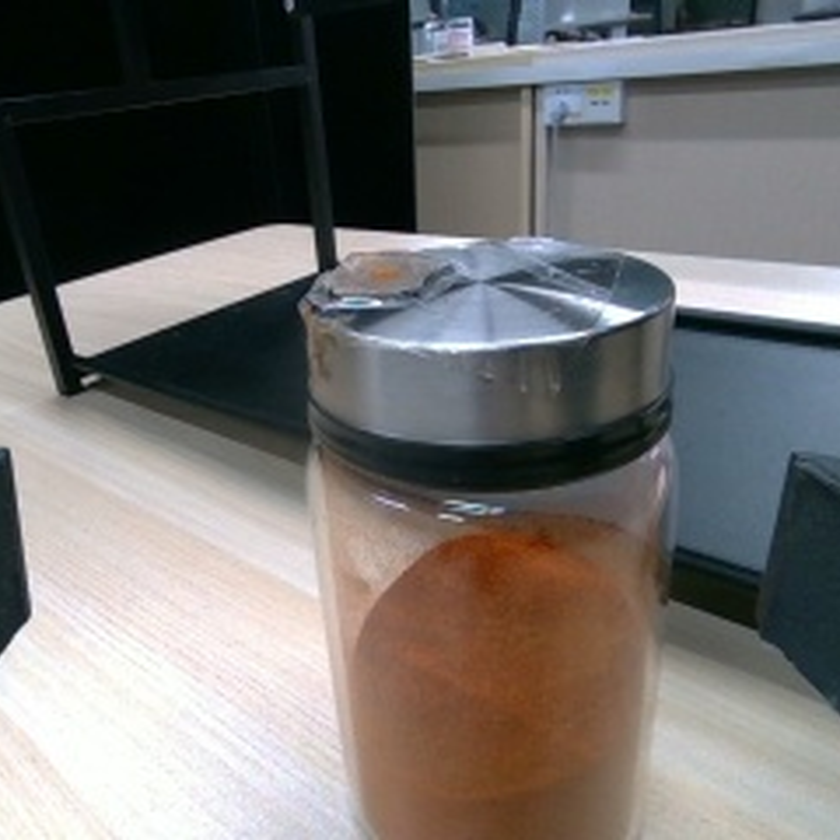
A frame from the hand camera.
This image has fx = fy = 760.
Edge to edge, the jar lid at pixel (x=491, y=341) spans 5.6 centimeters.
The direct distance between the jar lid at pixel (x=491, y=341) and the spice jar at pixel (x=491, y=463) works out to 1.9 centimeters.
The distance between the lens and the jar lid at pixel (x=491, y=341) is 10.8 centimeters.
